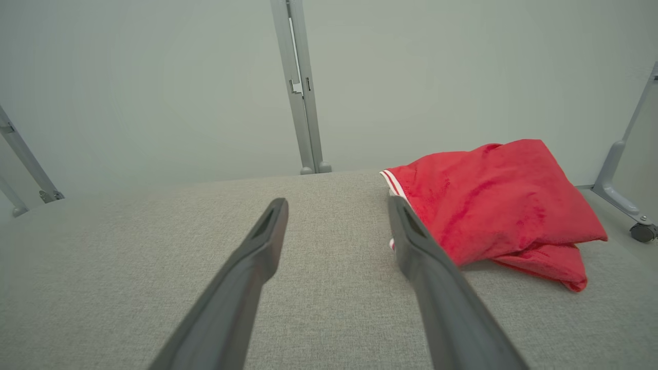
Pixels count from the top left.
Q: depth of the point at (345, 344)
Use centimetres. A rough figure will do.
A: 21 centimetres
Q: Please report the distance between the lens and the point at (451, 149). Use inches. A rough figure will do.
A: 30 inches
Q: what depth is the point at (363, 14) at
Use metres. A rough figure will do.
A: 0.60 metres
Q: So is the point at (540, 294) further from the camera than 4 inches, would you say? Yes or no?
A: yes
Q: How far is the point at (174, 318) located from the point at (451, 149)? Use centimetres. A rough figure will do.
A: 77 centimetres
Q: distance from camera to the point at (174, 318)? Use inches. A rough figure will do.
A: 10 inches
